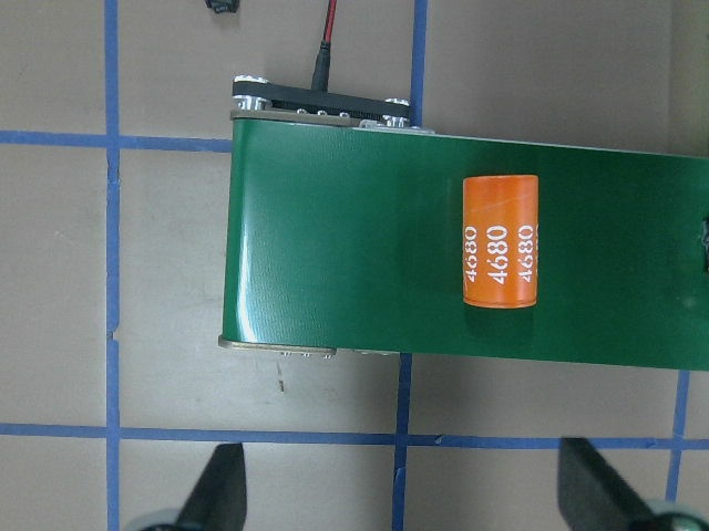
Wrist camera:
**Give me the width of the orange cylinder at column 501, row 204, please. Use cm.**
4.4 cm

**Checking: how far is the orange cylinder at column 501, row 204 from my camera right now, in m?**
0.304 m

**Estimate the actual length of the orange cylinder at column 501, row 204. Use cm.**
7.9 cm

